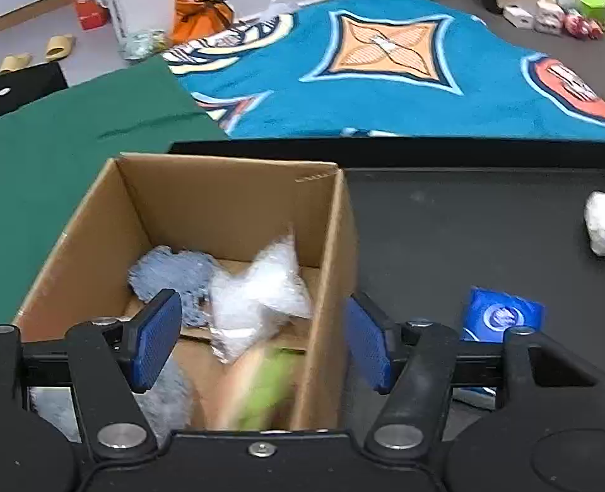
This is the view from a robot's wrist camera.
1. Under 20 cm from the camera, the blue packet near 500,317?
no
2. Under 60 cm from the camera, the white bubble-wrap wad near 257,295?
yes
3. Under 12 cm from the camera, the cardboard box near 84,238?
no
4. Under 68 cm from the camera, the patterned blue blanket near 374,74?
yes
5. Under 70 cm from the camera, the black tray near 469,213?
yes
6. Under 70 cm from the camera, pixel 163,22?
no
